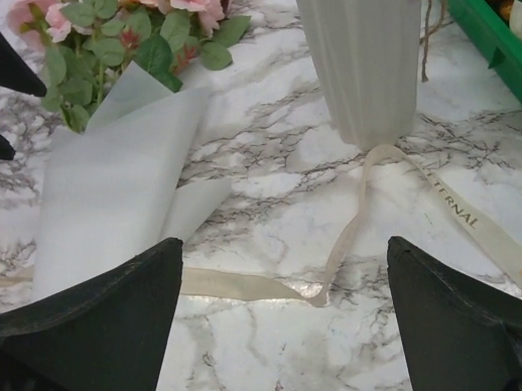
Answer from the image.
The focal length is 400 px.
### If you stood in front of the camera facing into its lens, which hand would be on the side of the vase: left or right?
left

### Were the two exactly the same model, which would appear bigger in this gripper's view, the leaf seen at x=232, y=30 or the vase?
the vase

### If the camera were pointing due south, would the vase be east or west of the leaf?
west

